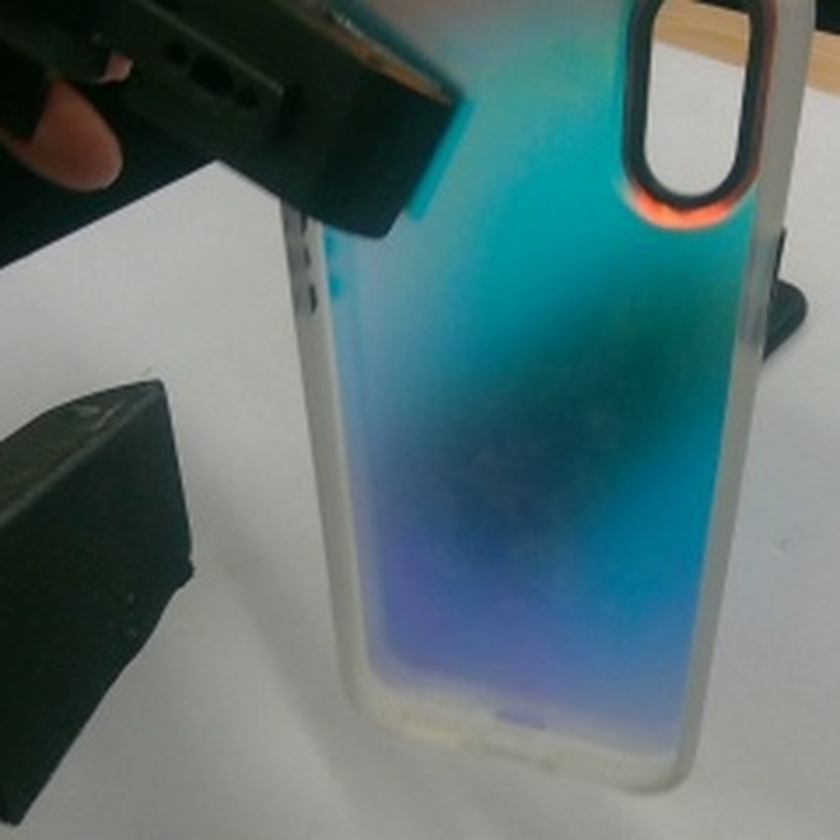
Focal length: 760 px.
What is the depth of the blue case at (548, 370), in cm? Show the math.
Physical size ≈ 7.4 cm
Edges: (303, 337), (750, 398)
Size in pixels = √((750 - 303)² + (398 - 337)²) = 451 px
Distance from the camera = focal length × physical size / size in pixels = 760 × 7.4 / 451 = 12.5 cm
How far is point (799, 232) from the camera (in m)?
0.34
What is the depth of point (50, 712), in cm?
6.7
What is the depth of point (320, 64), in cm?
9.6
